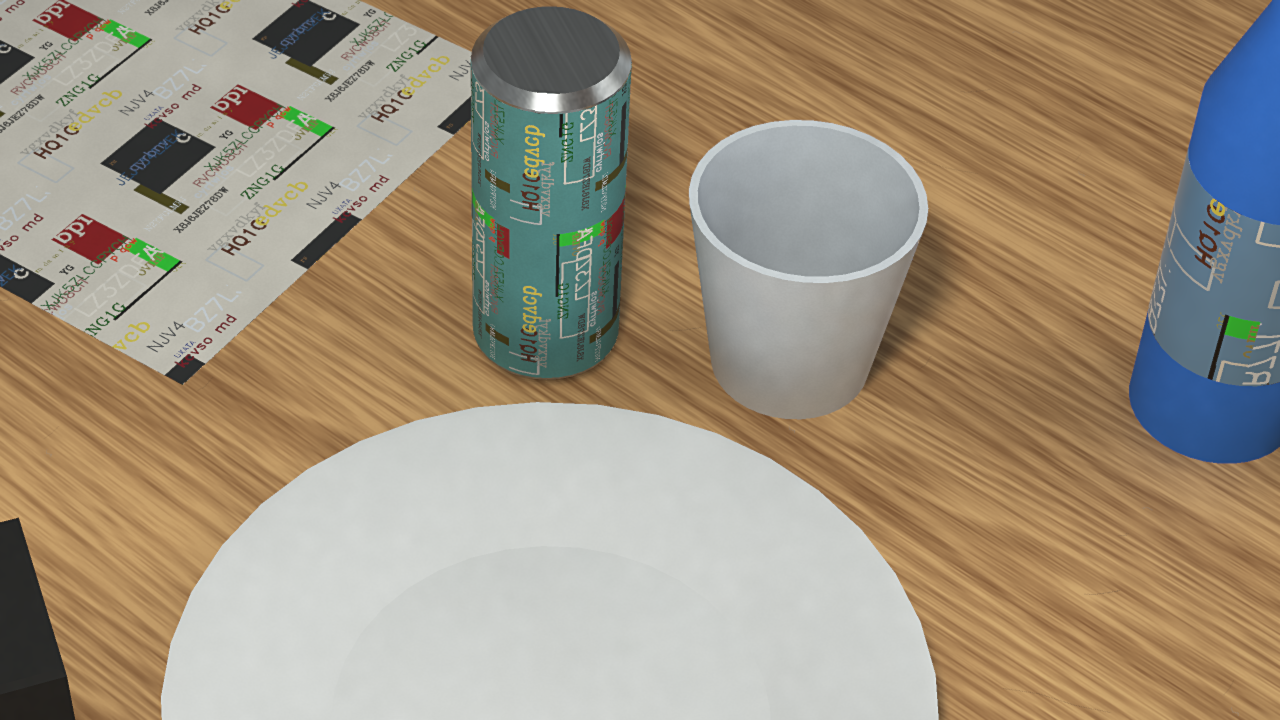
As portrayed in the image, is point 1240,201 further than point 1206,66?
No

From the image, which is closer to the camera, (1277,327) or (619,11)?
(1277,327)

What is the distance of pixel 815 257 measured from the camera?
0.974 m

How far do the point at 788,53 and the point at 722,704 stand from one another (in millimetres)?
334

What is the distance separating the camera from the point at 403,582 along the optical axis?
0.888 m

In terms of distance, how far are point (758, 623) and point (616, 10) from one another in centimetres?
32.9

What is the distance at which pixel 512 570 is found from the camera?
35.22 inches

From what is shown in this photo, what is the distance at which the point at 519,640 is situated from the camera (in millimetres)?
874

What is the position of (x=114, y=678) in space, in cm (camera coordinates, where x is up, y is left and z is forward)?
(-10.3, 16.9, 86.2)

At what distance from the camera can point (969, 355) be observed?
3.210 feet

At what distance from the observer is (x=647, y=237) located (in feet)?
3.330

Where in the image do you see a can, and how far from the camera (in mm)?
(548,190), 890 mm

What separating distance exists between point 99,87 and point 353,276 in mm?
149

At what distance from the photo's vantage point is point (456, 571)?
35.17 inches

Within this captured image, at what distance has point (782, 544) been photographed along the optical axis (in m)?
0.894

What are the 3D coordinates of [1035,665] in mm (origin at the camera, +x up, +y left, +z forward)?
(-100, -130, 881)

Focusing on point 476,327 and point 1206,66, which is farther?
point 1206,66

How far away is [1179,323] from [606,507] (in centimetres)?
20.5
